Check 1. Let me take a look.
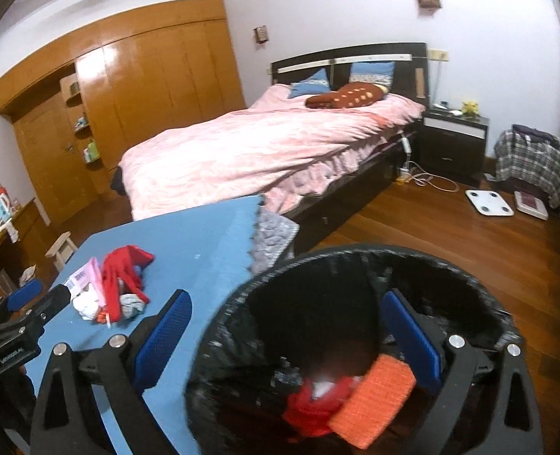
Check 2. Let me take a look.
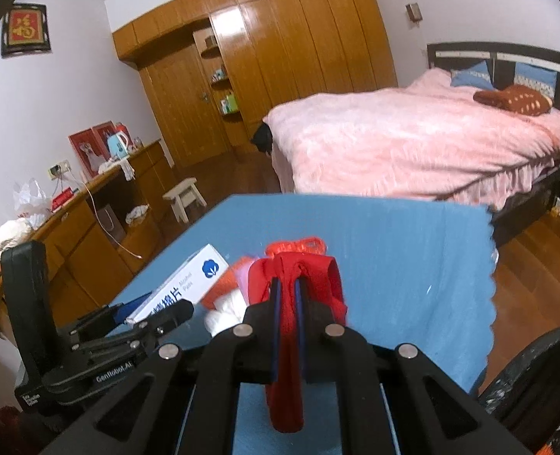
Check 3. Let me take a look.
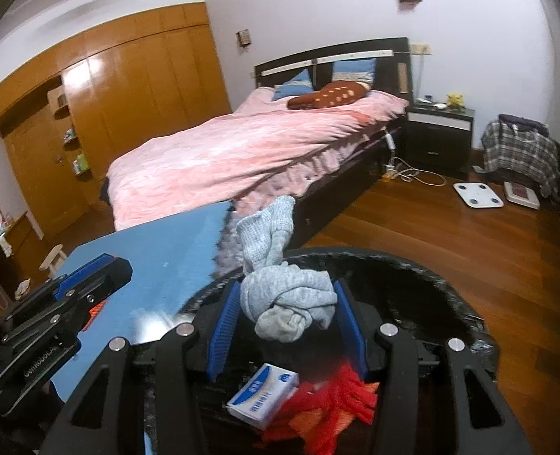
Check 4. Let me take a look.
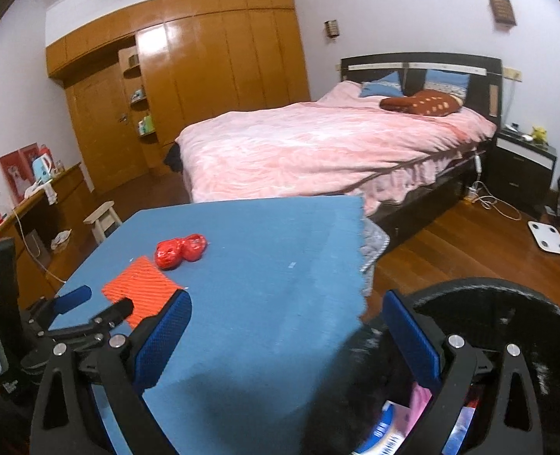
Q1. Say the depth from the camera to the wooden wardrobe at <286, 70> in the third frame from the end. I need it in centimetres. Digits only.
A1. 253.0

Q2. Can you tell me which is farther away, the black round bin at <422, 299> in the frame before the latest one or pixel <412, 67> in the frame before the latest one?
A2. pixel <412, 67> in the frame before the latest one

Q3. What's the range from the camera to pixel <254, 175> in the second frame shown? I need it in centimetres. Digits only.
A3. 228.3

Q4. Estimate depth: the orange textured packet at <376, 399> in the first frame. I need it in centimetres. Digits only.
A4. 22.1

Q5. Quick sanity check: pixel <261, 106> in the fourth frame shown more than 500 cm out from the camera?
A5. no

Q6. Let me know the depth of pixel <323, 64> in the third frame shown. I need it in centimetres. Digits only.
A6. 185.3

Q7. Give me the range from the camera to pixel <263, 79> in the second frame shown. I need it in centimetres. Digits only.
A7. 256.9

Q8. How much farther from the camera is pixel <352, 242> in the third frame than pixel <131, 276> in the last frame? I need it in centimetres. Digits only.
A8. 74.8

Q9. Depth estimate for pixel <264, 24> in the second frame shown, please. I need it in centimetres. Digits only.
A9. 213.6

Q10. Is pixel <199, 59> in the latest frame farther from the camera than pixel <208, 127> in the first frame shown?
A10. yes

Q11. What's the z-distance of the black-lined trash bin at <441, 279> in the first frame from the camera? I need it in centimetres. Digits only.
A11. 24.5

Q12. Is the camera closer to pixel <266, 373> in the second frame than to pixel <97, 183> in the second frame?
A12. yes

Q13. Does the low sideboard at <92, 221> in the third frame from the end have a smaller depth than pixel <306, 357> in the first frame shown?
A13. no

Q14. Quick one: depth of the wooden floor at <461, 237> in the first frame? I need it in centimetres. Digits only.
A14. 92.8

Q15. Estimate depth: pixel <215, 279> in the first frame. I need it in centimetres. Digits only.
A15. 34.7

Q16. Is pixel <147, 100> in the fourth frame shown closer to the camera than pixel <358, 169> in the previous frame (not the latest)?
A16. no

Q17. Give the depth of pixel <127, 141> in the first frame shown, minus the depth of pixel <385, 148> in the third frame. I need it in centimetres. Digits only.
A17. 109.6

